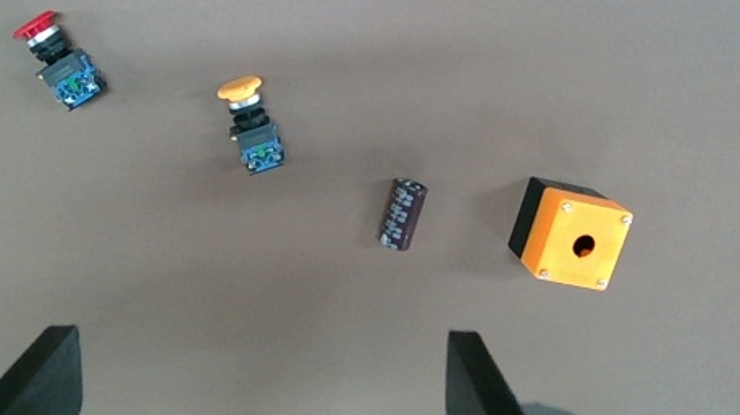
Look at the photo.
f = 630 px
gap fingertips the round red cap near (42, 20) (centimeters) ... 42.0
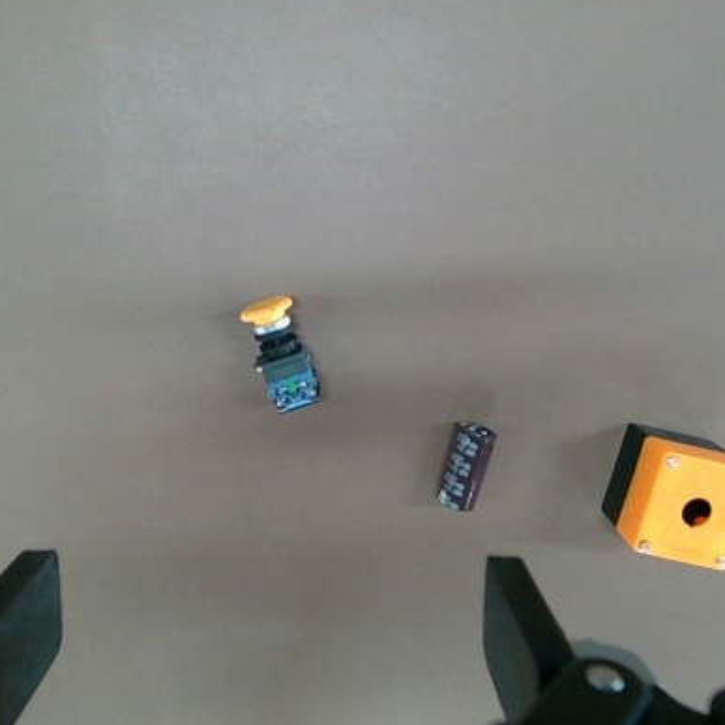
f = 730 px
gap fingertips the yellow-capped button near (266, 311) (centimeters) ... 35.4
